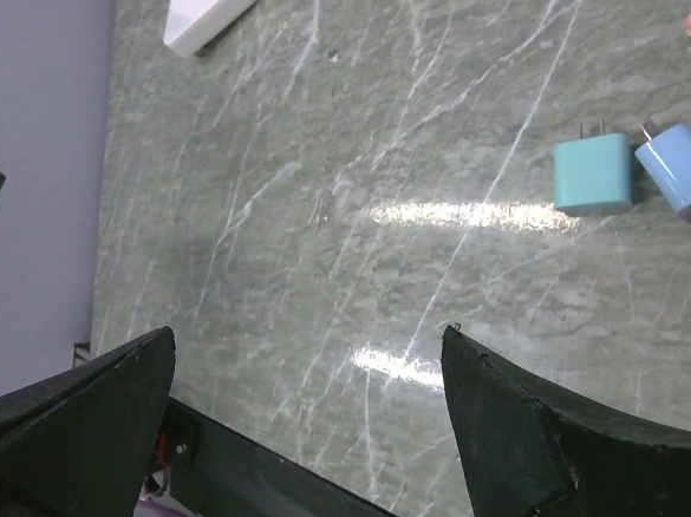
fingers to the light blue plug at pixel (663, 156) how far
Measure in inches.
9.2 inches
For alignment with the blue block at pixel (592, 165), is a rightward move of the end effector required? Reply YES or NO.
YES
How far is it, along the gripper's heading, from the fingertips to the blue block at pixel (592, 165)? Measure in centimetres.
15.8 centimetres
